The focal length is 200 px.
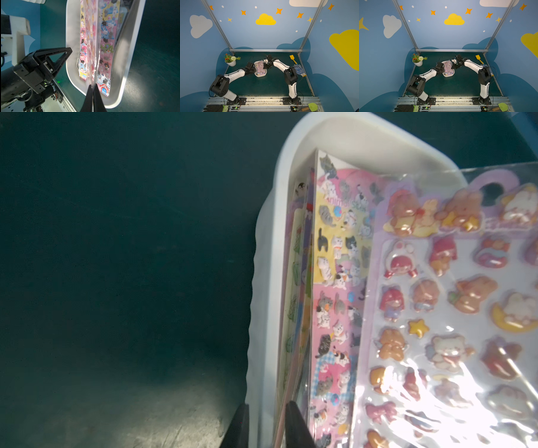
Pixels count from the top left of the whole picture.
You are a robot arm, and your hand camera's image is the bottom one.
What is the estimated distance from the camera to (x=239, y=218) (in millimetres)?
146

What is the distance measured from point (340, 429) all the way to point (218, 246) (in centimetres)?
13.3

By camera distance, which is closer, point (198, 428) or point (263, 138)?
point (198, 428)

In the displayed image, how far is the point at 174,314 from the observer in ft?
0.416

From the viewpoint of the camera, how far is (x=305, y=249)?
0.115 meters

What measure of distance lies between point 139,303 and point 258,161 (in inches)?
4.89

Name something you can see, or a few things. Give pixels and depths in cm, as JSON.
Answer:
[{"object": "top purple sheet", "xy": [446, 302], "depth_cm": 10.2}]

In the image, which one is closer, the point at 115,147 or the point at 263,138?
the point at 115,147

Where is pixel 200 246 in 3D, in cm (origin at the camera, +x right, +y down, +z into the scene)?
(-4.7, -2.1, 13.5)

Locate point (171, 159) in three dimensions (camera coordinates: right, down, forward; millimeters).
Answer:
(-63, -73, 131)

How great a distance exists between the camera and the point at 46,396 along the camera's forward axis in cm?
10.2

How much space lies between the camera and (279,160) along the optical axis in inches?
3.64

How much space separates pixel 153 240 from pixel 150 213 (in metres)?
0.015

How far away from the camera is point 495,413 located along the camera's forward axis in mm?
94

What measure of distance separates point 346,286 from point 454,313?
0.173ft

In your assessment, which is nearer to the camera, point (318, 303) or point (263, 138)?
point (318, 303)

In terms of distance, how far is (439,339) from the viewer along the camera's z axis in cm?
10.3

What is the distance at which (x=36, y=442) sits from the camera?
0.099 meters
